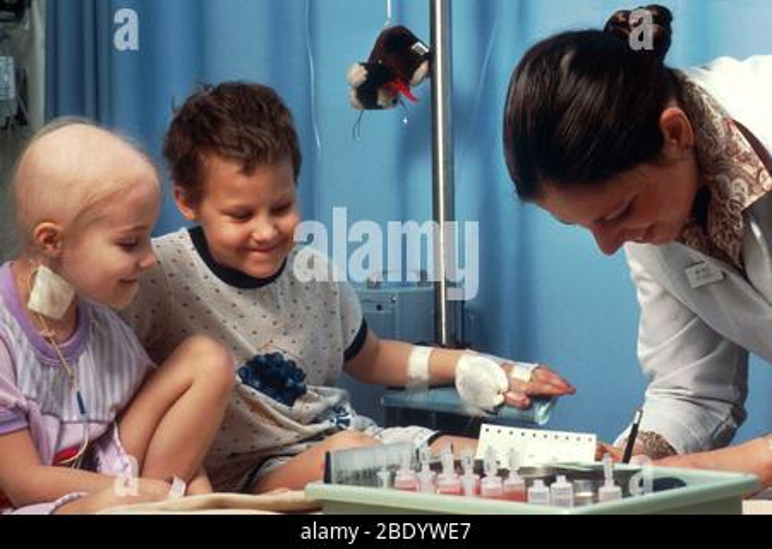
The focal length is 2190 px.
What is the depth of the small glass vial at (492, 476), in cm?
176.8
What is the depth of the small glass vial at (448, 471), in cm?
178.5
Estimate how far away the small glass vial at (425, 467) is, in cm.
178.8
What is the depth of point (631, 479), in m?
1.772
